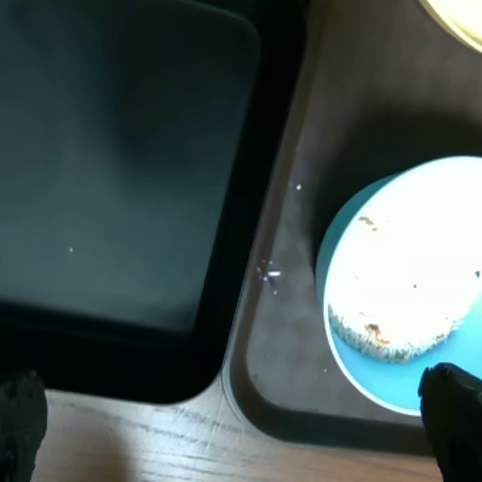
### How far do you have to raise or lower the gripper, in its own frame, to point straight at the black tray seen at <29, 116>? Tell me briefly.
0.025 meters up in the tool frame.

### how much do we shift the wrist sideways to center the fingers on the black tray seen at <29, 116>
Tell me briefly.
Close to 0.091 meters to the left.

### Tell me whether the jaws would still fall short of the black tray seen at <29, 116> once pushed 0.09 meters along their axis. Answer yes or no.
Yes

